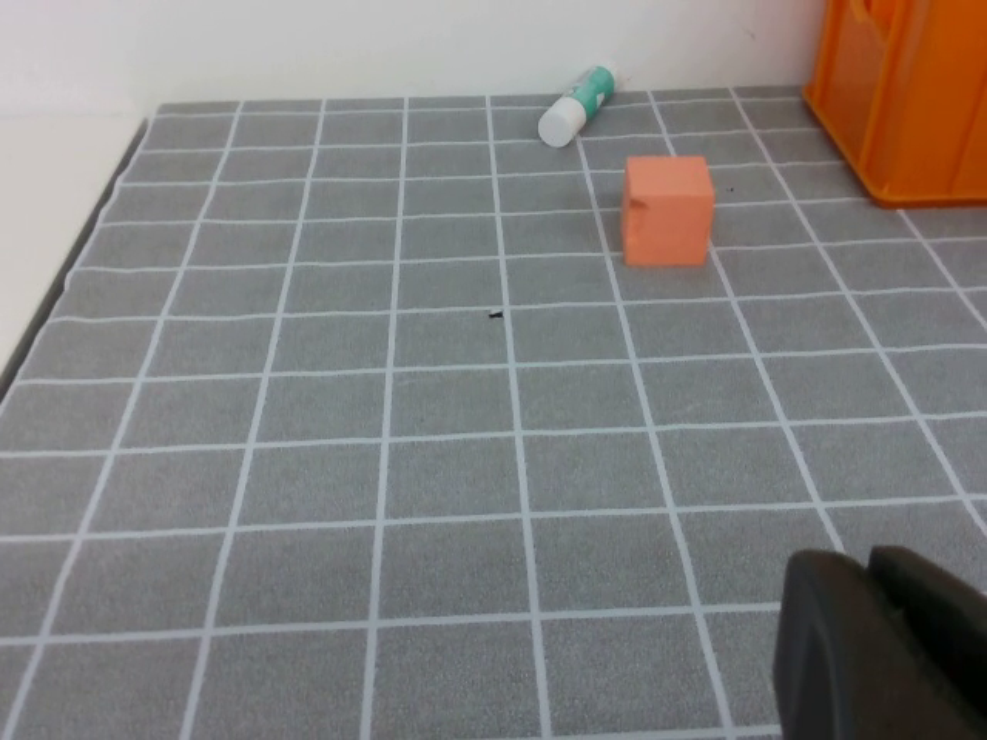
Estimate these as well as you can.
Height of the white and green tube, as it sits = 2 centimetres
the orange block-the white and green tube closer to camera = The orange block
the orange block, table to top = 4 centimetres
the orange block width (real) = 4 centimetres
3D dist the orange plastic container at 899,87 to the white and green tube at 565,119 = 17 centimetres
